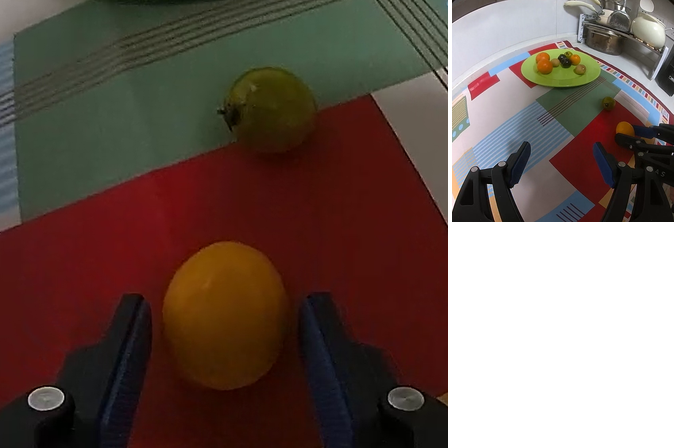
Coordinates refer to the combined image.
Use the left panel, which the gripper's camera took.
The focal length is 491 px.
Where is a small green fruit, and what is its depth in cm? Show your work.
Position in the image: (271, 110)
Edge pixels: (231, 86), (310, 135)
Size in pixels = √((310 - 231)² + (135 - 86)²) = 93 px
Physical size ≈ 2.8 cm
Distance from the camera = focal length · physical size / size in pixels = 491 · 2.8 / 93 = 14.8 cm
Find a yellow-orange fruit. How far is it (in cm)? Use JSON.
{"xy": [226, 316], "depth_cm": 10.6}
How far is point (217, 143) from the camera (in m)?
0.168
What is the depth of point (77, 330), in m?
0.142
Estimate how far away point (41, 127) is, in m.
0.186
